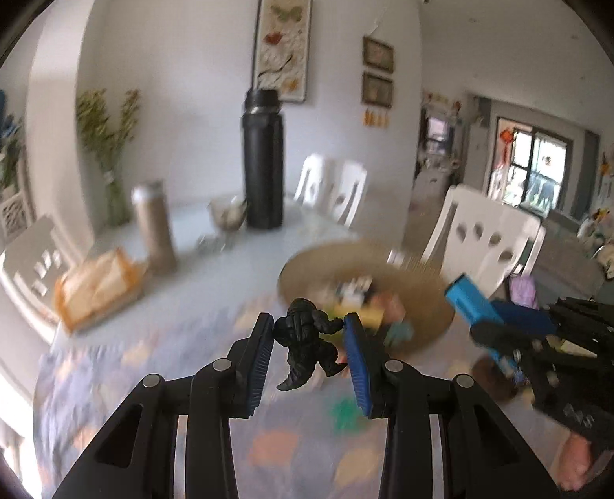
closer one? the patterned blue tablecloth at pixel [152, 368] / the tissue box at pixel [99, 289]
It's the patterned blue tablecloth.

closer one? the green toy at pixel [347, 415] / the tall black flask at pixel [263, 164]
It's the green toy.

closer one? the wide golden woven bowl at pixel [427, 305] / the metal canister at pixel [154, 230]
It's the wide golden woven bowl.

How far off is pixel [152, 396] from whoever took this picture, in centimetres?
The depth is 5.9 centimetres.

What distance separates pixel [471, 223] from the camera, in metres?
Approximately 0.628 metres.

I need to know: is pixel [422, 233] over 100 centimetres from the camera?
yes

